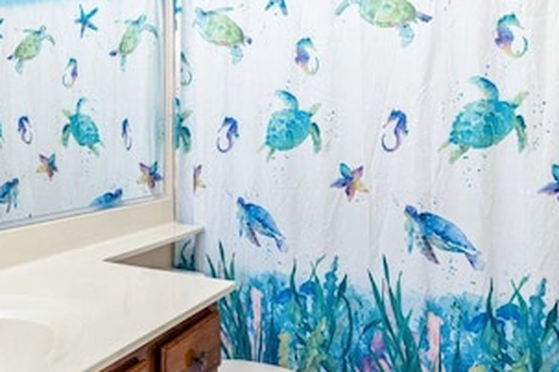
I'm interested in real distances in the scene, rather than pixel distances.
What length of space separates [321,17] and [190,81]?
536mm

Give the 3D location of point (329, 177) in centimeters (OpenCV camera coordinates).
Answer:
(15, -4, 186)

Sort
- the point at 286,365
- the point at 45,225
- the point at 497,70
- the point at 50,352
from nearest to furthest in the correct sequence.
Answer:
the point at 50,352, the point at 45,225, the point at 497,70, the point at 286,365

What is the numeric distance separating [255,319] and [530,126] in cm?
109

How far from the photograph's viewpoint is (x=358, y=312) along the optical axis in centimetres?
190

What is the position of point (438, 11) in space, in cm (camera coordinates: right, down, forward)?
(48, -55, 171)

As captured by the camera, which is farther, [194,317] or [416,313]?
[416,313]

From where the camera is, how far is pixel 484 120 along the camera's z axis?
5.62ft

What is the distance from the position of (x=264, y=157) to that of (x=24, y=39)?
92cm

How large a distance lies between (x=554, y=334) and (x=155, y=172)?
1.31 meters

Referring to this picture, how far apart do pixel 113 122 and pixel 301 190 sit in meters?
0.70

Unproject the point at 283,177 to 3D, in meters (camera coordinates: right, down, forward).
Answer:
(0.00, -0.03, 1.90)

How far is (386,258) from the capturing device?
6.07 feet

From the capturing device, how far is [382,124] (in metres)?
1.80

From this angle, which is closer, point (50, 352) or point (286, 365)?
point (50, 352)

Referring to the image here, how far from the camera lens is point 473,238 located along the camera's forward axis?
5.79 ft

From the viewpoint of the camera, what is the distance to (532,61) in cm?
166

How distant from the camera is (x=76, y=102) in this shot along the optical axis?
160 centimetres

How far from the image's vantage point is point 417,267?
1.82 metres

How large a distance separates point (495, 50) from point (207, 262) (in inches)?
47.2

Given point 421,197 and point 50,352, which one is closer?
point 50,352

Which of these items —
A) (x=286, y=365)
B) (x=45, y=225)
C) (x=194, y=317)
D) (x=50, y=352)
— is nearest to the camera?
(x=50, y=352)

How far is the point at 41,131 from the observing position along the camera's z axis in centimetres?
145
